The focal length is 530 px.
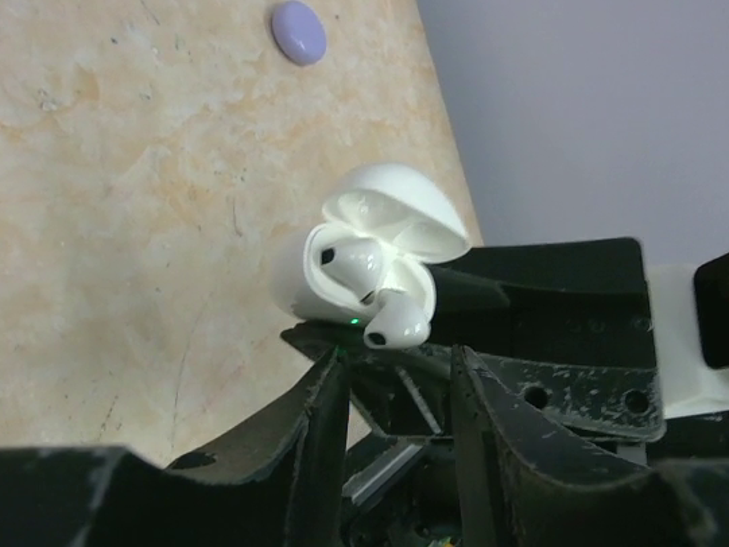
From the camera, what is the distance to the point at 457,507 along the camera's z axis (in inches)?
15.75

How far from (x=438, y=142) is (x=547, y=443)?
0.56 meters

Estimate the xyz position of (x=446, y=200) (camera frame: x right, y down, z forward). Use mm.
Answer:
(22, -20, 141)

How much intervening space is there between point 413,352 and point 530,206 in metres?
0.55

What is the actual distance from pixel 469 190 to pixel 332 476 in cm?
60.3

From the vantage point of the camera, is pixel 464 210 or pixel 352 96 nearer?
pixel 352 96

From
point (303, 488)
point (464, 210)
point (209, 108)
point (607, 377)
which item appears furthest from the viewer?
point (464, 210)

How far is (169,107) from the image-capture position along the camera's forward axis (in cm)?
34.3

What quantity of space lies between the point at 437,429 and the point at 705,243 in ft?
1.65

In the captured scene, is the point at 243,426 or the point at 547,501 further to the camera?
the point at 243,426

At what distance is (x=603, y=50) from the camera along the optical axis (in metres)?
0.57

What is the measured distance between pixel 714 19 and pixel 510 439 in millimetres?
598

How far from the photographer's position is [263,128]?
1.316 ft

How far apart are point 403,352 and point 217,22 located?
33.3cm

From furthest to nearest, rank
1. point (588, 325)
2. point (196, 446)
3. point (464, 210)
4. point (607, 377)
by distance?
1. point (464, 210)
2. point (196, 446)
3. point (588, 325)
4. point (607, 377)

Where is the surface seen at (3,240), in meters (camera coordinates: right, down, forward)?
(-0.171, -0.016, 0.259)

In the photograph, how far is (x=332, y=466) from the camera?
110mm

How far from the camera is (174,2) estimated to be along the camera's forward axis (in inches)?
14.29

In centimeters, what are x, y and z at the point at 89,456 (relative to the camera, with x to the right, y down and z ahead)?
(-1.8, 1.2, 3.6)

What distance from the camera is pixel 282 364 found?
1.221 feet

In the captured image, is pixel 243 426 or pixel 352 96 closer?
pixel 243 426

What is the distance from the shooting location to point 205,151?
357 mm

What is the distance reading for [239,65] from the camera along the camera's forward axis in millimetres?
396
